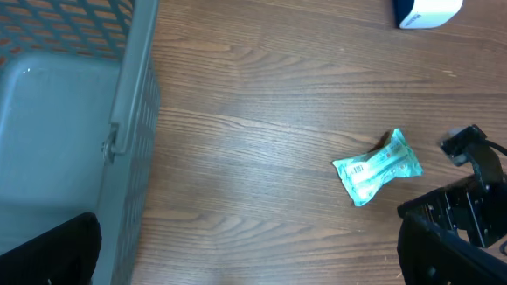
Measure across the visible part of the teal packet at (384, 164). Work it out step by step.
Actual size ≈ 13.1 cm
Edge pixels: (344, 185), (412, 150)
Size in pixels = √((412 − 344)² + (185 − 150)²) = 76 px
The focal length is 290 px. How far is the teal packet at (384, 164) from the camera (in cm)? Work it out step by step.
Distance = focal length × actual size / size in pixels = 290 × 13.1 / 76 = 50.0 cm
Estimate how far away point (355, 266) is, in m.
0.464
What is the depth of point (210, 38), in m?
0.489
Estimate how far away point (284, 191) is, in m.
0.468
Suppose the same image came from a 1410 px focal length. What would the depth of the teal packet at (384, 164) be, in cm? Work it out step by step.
Distance = focal length × actual size / size in pixels = 1410 × 13.1 / 76 = 243.0 cm
